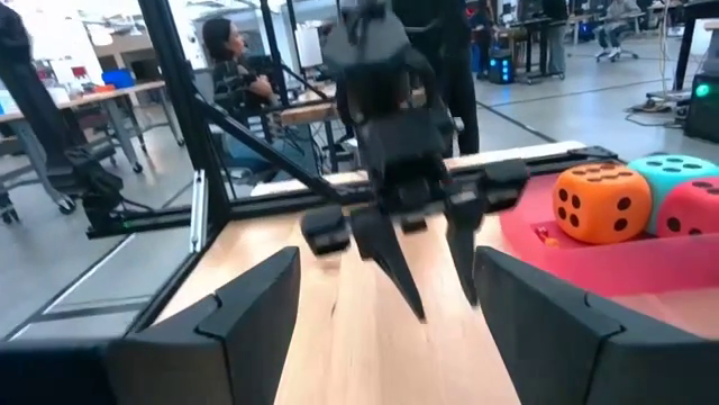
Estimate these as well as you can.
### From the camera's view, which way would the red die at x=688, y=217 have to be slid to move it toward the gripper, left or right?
left

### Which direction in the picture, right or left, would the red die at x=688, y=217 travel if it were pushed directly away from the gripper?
right

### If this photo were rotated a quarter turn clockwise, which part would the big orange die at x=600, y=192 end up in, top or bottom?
bottom

